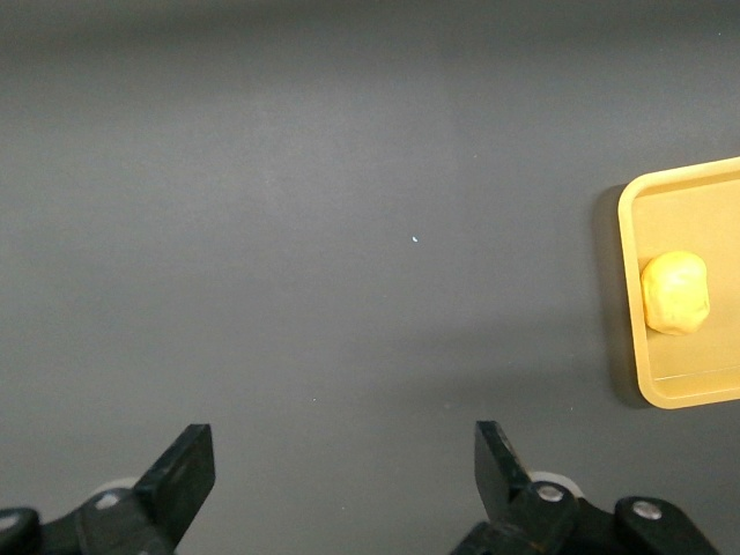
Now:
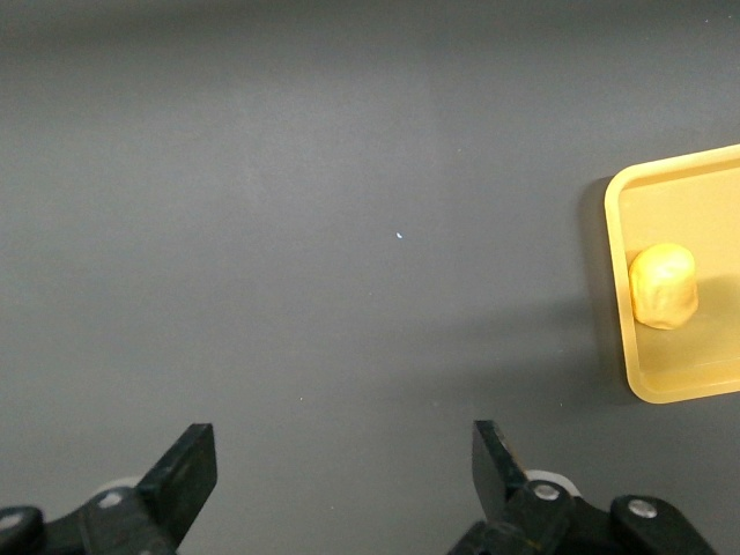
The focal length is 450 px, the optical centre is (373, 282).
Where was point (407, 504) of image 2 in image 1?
[418, 506]
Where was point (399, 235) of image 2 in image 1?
[414, 238]
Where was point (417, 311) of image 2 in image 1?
[431, 314]
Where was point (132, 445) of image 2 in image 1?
[145, 444]
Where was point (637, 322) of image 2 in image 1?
[649, 327]
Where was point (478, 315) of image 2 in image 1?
[491, 318]
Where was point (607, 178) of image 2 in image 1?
[621, 186]
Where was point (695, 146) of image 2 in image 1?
[707, 155]
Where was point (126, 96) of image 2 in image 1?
[148, 98]
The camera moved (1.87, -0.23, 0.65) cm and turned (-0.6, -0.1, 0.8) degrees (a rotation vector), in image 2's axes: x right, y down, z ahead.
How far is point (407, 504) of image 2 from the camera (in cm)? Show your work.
Same point in image 1: (418, 506)
Lens distortion: small
Without the rotation = (418, 506) rotated by (0.6, 0.1, -0.8) degrees = (422, 500)
Shift in x = 422 − 407 = 15 px
Pixels from centre = 422 − 373 = 49 px
Depth = (focal length × move right − pixels from centre × move ahead) ÷ shift = (450 × 1.87 − 49 × 0.65) ÷ 15 = (841.5 − 31.85) ÷ 15 = 809.65 ÷ 15 = 54.0 cm
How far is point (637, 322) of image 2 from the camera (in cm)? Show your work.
Same point in image 1: (649, 327)
Lens distortion: small
Without the rotation = (649, 327) rotated by (0.6, 0.1, -0.8) degrees = (650, 318)
Shift in x = 650 − 637 = 13 px
Pixels from centre = 650 − 373 = 277 px
Depth = (focal length × move right − pixels from centre × move ahead) ÷ shift = (450 × 1.87 − 277 × 0.65) ÷ 13 = (841.5 − 180.05) ÷ 13 = 661.45 ÷ 13 = 50.9 cm
